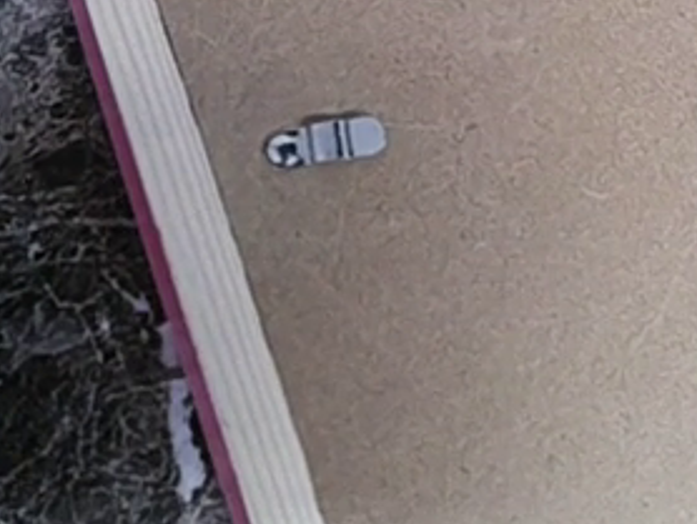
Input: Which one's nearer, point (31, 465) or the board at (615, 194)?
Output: point (31, 465)
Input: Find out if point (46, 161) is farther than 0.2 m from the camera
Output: no
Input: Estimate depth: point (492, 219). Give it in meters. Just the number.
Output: 0.190
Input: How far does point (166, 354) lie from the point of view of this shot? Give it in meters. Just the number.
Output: 0.176
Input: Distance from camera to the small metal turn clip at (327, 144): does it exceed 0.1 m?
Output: yes
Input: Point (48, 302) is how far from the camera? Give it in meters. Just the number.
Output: 0.169
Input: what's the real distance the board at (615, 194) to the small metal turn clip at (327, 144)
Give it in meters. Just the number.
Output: 0.072
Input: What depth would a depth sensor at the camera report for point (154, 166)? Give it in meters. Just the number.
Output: 0.170
